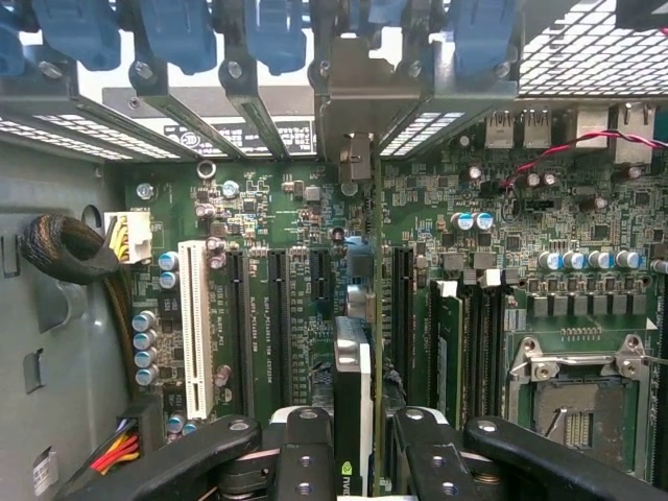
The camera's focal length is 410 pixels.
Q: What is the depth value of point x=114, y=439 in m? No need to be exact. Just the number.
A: 0.18
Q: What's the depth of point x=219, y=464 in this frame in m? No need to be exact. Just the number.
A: 0.09
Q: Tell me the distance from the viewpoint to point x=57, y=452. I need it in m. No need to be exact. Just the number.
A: 0.16
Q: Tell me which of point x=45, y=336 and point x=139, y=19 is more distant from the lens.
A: point x=45, y=336
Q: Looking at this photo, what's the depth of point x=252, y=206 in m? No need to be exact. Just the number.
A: 0.20
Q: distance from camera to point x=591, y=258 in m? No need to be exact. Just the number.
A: 0.21
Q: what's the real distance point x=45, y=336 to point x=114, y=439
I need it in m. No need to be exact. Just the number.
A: 0.06
